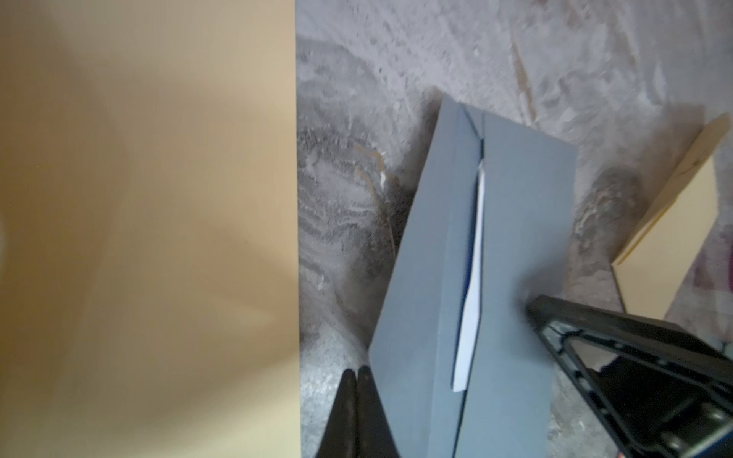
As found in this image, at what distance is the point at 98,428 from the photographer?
0.08m

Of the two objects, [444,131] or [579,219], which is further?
[579,219]

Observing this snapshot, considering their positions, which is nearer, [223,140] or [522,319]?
[223,140]

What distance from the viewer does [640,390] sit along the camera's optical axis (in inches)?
5.33

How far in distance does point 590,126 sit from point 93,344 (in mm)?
292

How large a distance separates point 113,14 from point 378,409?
13.6 centimetres

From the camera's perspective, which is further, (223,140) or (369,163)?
(369,163)

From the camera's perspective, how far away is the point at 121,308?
3.25 inches

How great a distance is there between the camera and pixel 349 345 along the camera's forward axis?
11.8 centimetres

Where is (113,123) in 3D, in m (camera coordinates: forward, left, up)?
(0.079, 0.076, 0.032)

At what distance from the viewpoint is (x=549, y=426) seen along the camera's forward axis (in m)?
0.19

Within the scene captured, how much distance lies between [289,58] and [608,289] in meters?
0.28

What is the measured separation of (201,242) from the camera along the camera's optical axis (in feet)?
0.30

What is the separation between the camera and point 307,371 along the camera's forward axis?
4.35 inches

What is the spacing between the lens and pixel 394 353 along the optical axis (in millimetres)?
124

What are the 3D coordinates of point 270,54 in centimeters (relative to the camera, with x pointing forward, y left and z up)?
(9.7, 3.4, 6.3)

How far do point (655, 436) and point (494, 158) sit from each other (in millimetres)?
147

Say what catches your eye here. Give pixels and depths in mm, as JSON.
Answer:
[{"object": "tan envelope", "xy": [138, 197], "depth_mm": 83}, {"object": "bare table", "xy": [515, 59], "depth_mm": 150}, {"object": "grey envelope", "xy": [515, 238], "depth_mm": 155}]
